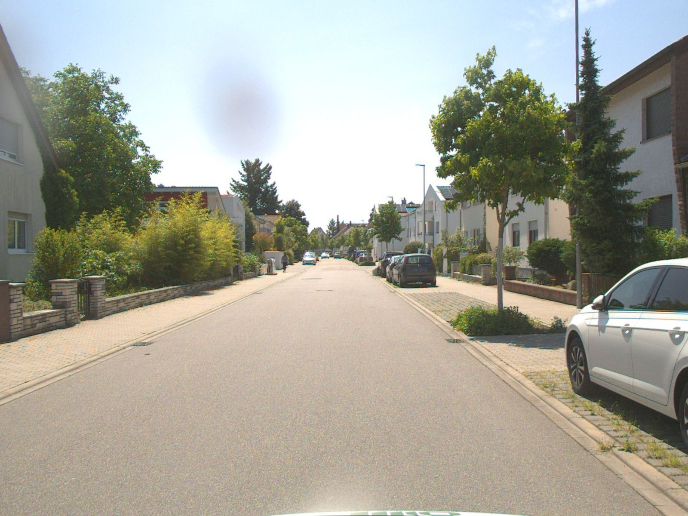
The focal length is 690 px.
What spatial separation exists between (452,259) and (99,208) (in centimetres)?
1997

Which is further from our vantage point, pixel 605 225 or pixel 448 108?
pixel 605 225

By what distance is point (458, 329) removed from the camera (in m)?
13.8

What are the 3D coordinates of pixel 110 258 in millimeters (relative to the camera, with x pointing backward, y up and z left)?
(-23970, -10, 7963)

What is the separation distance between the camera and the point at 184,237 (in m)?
28.3

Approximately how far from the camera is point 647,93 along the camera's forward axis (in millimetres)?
20956

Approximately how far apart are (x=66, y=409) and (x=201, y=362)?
9.42 feet

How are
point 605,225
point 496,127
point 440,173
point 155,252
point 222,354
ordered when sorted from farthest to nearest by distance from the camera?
1. point 155,252
2. point 605,225
3. point 440,173
4. point 496,127
5. point 222,354

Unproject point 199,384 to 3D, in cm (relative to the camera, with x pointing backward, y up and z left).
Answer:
(-827, -142, 170)

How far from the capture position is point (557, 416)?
6437 mm

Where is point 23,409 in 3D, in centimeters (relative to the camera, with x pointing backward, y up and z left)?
(-727, -148, 329)

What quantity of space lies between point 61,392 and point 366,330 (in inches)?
254

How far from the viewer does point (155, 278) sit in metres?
27.6

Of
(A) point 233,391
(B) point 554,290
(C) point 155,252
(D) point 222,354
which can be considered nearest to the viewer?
(A) point 233,391

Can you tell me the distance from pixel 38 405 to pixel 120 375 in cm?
162

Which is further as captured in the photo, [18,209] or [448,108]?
[18,209]

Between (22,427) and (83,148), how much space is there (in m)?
26.2

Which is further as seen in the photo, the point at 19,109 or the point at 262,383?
the point at 19,109

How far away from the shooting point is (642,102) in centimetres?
2123

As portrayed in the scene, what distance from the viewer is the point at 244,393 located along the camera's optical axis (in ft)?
24.8

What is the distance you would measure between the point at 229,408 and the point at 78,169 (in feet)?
92.7

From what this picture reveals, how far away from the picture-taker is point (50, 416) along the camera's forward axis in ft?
22.9

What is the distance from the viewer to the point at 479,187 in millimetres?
15282
